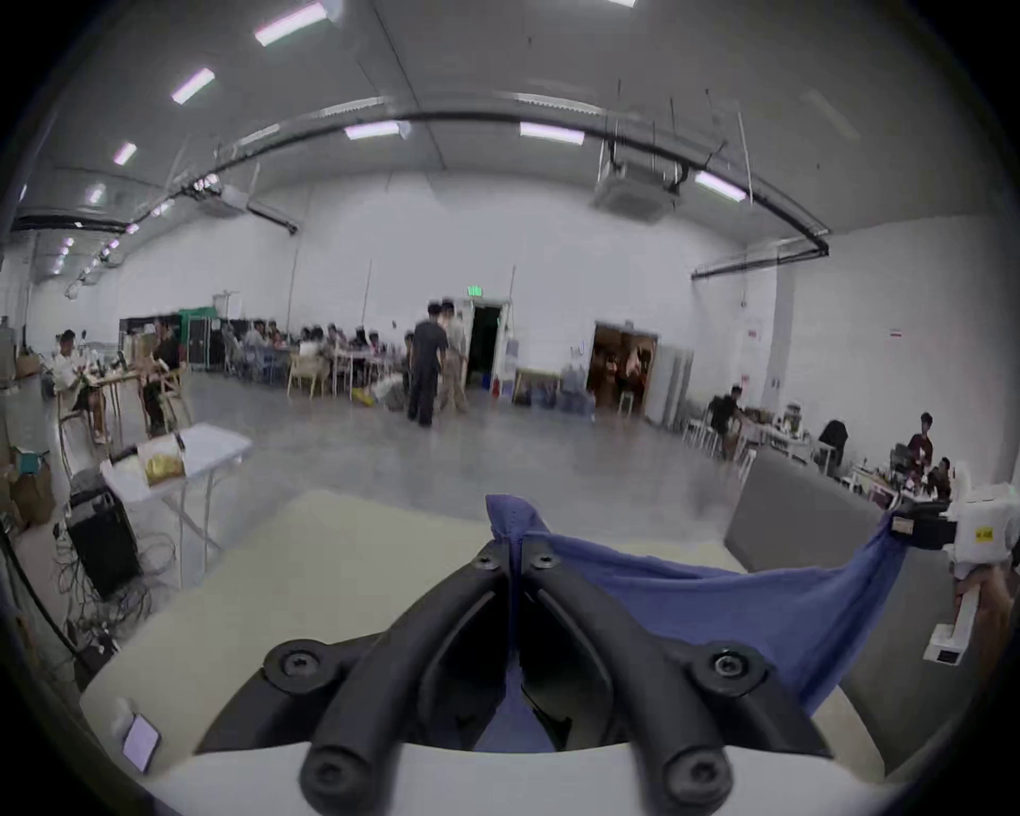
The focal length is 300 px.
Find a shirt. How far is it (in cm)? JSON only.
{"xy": [430, 338], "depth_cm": 372.6}
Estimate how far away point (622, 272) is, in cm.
624.9
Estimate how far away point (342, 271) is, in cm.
622.3
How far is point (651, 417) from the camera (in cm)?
645.1
